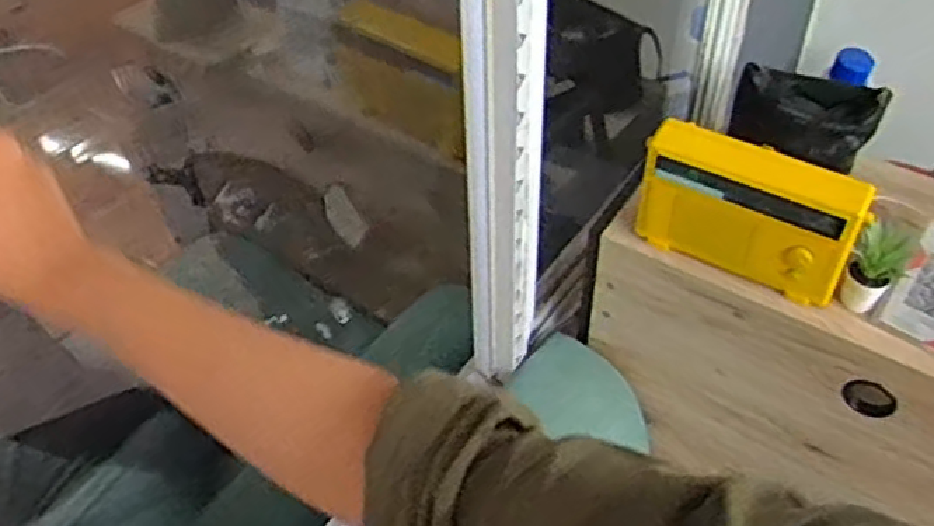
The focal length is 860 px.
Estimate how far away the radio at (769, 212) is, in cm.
110.1
